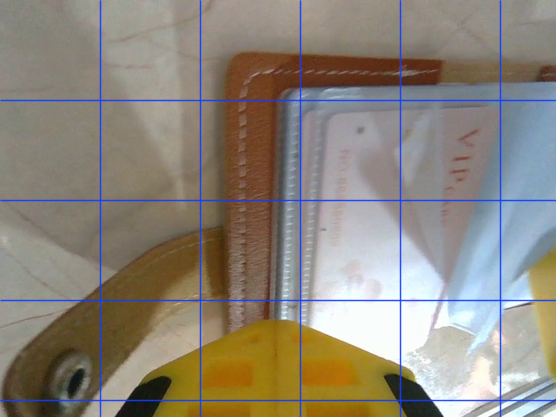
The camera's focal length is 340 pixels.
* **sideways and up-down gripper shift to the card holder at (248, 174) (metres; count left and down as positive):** 0.007, -0.044
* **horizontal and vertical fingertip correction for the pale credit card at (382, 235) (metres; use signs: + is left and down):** -0.032, -0.020
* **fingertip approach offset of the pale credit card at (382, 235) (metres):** 0.020
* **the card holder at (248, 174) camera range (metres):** 0.081
